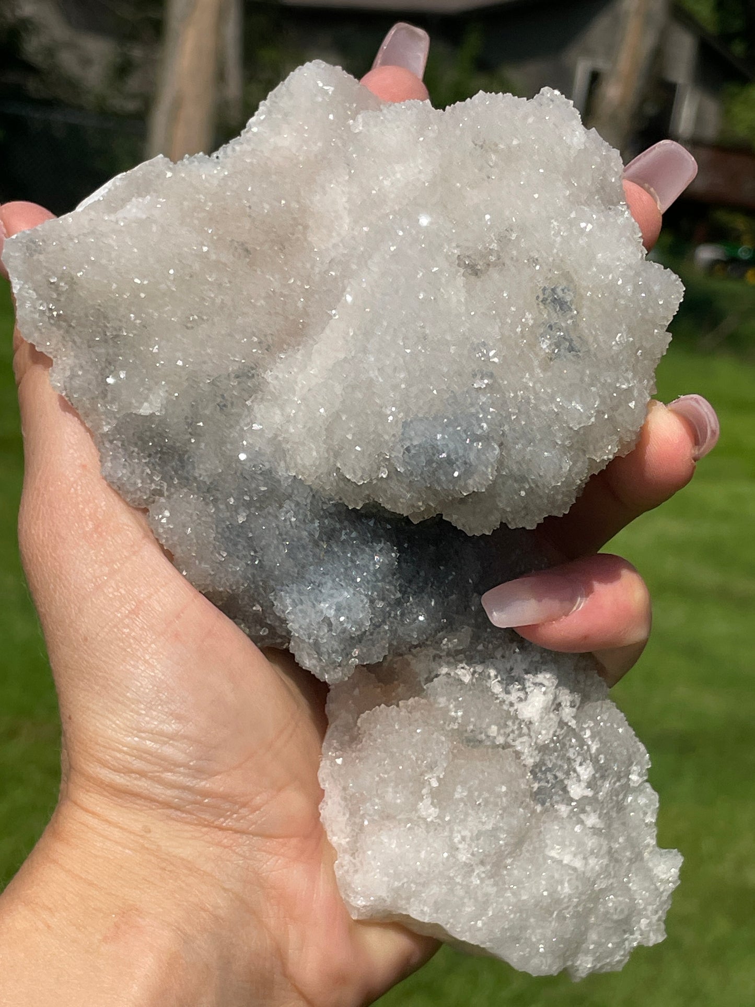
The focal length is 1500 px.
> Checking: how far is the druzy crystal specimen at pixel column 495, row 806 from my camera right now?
9.3 inches
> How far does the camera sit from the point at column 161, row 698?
9.3 inches
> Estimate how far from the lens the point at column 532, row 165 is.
9.1 inches
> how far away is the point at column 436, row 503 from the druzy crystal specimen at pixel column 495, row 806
2.0 inches
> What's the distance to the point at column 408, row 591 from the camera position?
9.4 inches
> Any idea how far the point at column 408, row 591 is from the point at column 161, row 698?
1.7 inches
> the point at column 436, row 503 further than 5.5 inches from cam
yes
